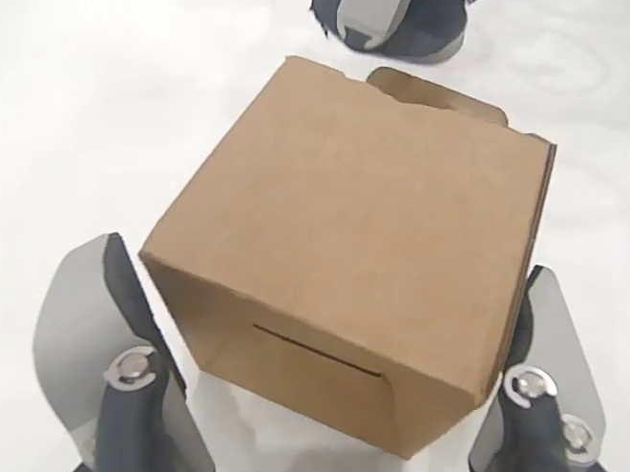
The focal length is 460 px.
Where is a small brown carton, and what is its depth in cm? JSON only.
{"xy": [348, 231], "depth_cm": 10.2}
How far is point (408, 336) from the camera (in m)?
0.091
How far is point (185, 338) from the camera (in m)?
0.134
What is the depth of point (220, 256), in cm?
9.7
